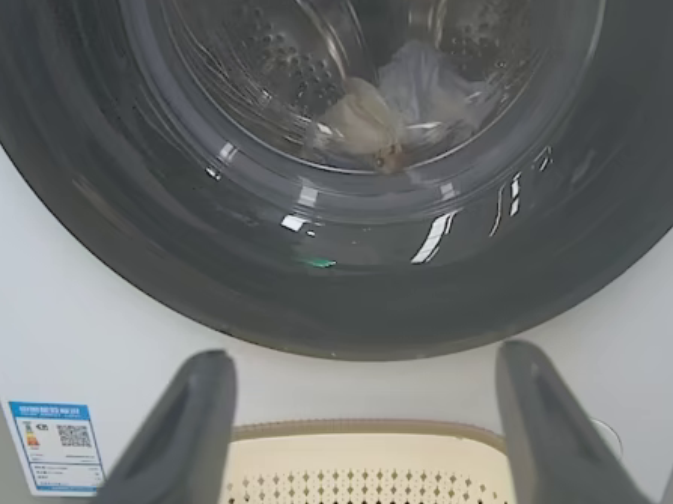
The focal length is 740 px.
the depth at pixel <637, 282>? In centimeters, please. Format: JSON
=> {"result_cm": 52.2}
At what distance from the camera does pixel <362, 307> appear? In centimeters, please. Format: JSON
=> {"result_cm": 49.9}
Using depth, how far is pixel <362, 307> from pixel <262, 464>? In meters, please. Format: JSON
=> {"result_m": 0.169}
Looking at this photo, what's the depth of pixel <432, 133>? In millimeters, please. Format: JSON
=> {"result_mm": 558}
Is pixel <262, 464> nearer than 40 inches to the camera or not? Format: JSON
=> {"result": true}
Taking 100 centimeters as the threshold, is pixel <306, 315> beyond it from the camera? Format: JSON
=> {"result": false}
